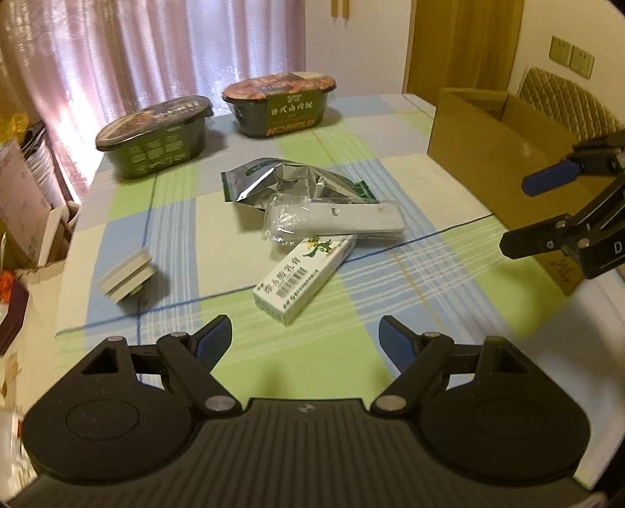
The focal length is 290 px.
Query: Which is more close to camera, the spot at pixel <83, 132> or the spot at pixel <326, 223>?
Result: The spot at pixel <326, 223>
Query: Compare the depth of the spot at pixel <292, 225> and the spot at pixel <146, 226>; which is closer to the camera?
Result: The spot at pixel <292, 225>
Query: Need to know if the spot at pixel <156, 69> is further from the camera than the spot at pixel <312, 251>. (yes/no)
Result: Yes
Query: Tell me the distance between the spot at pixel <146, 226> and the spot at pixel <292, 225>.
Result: 21.0 cm
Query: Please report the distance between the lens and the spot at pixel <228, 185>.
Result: 32.1 cm
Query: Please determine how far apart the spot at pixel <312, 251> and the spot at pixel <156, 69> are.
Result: 131.9 cm
